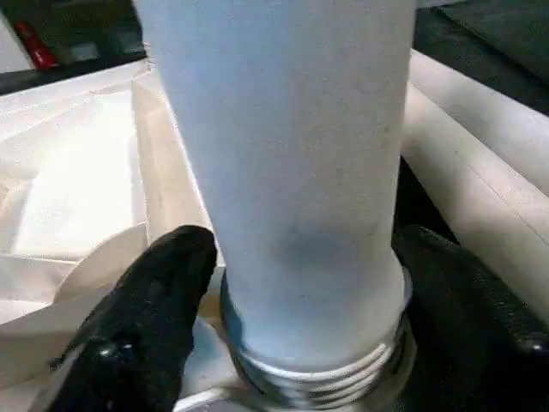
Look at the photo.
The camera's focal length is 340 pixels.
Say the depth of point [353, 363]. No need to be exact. 8 centimeters
